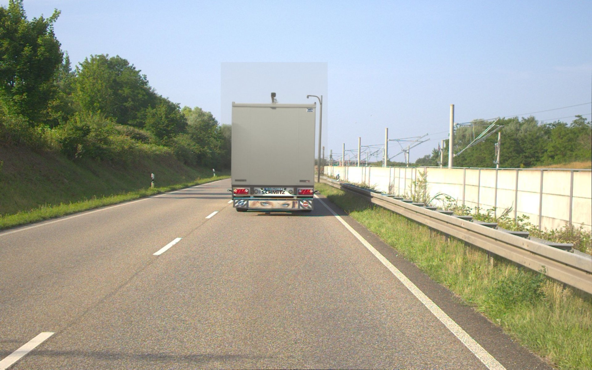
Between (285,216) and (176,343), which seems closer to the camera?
(176,343)

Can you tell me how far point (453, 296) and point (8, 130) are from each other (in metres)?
35.4

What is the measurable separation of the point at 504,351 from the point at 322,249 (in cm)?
988

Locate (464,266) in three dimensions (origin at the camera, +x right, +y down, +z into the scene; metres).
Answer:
(2.35, 1.16, 14.55)

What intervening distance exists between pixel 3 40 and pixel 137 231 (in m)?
24.1

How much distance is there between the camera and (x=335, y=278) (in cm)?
1378

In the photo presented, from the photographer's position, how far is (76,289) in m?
12.3

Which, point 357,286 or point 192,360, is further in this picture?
point 357,286

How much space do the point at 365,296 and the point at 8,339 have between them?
14.7 ft

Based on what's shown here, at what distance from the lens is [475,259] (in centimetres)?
1564

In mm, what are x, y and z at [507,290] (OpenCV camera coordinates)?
(2130, 1086, 10550)

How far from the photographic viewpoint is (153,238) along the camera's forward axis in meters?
20.7

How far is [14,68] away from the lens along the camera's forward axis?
143ft

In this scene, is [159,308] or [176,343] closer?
[176,343]

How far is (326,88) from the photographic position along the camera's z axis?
29.9 meters

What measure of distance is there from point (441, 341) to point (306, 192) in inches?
827

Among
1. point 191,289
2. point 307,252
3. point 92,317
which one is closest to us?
point 92,317

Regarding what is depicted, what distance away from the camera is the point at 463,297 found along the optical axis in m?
12.1

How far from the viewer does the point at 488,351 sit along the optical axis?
8.64 meters

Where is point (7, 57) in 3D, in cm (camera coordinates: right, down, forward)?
(-1169, -503, 4313)

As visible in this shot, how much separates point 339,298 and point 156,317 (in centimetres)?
248

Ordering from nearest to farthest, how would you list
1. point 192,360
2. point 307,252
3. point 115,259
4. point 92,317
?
point 192,360 < point 92,317 < point 115,259 < point 307,252

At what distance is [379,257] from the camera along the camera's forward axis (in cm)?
1691
